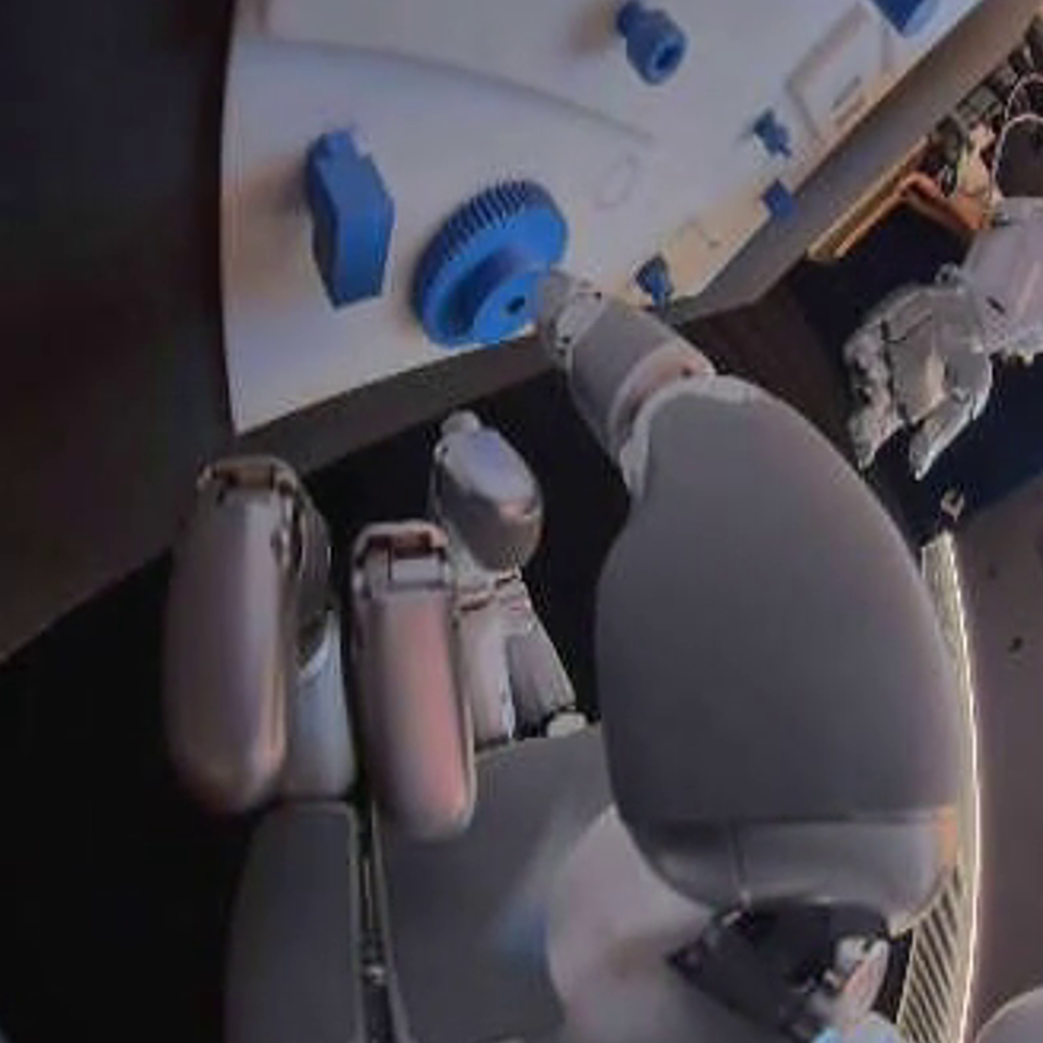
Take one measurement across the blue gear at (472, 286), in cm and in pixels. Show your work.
Physical span ~ 5.5 cm
Endpoints: (426, 333), (554, 205)
Span in pixels = sqrt((554 - 426)**2 + (333 - 205)**2) = 181 px
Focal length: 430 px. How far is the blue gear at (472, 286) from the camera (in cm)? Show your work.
Distance = focal length * physical span / span in pixels = 430 * 5.5 / 181 = 13.1 cm
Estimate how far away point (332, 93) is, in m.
0.064
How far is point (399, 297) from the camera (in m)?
0.132
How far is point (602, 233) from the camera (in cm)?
19.4
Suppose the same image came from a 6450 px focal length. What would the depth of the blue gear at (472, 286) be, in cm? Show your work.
Distance = focal length * physical span / span in pixels = 6450 * 5.5 / 181 = 196.0 cm
